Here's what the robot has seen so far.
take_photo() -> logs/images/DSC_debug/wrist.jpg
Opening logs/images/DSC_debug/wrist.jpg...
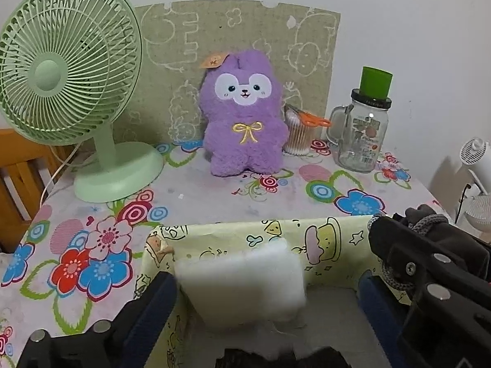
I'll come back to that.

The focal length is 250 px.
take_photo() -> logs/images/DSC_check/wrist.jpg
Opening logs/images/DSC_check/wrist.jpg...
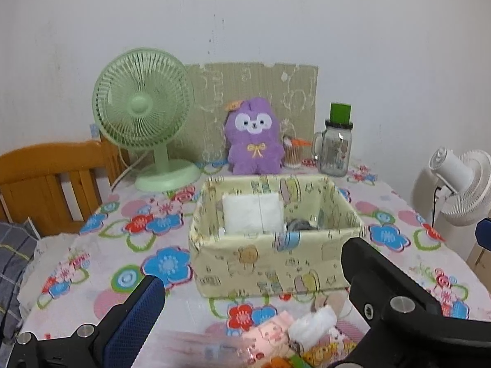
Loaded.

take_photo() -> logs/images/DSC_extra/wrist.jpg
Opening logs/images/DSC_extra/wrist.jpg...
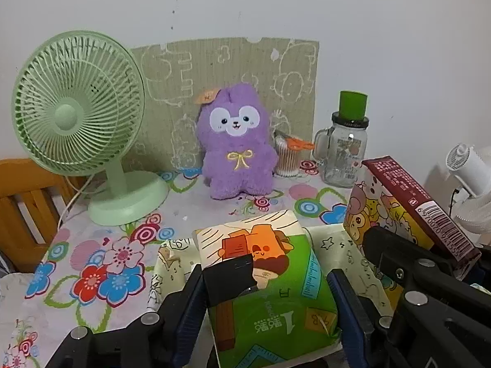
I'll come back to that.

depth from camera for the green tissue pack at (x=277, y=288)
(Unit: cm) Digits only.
9.8
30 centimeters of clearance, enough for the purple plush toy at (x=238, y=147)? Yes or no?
Yes.
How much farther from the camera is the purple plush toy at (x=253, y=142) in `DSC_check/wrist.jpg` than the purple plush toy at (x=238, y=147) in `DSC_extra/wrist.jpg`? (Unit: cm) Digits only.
16.8
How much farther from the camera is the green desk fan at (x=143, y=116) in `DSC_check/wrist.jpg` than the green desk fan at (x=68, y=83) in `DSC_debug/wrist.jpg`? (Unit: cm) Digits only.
24.2
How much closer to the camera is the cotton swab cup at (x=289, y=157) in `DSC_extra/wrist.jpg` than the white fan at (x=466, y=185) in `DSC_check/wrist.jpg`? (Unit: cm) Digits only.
14.7
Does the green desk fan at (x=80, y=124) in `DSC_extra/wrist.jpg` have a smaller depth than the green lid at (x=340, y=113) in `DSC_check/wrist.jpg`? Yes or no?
Yes.
